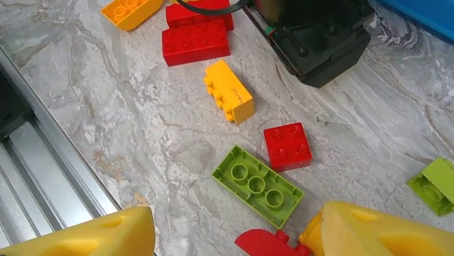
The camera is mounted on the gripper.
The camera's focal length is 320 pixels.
Should a stitched panorama frame go on the right or left edge to reveal more space on the orange brick at pixel x=132, y=3's side of the gripper?
1. right
2. left
Answer: 2. left
An arrow drawn on the photo from the orange brick at pixel x=132, y=3 to the flat green brick at pixel x=257, y=186 points which way horizontally, left or right?
1. left
2. right
Answer: 2. right
